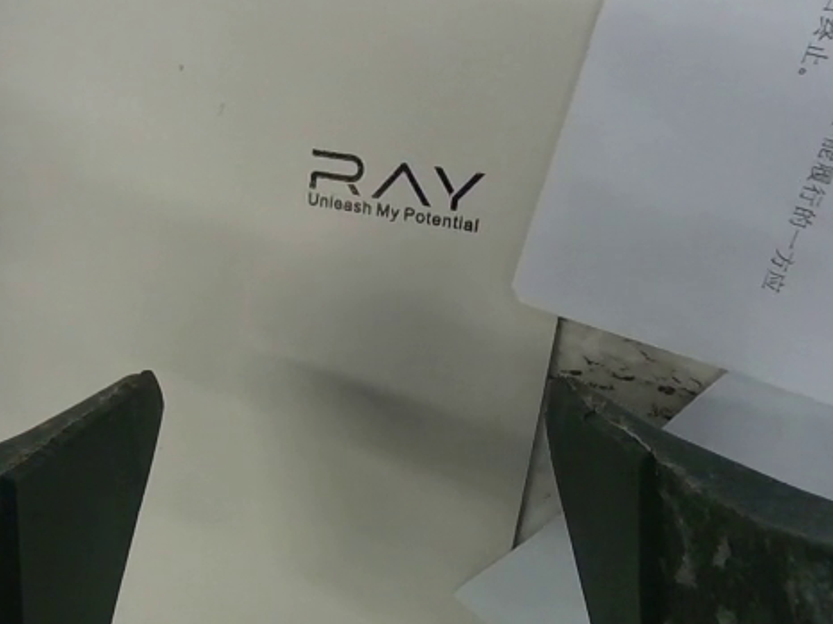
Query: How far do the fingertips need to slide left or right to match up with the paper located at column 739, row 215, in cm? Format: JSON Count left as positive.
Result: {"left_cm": -8}
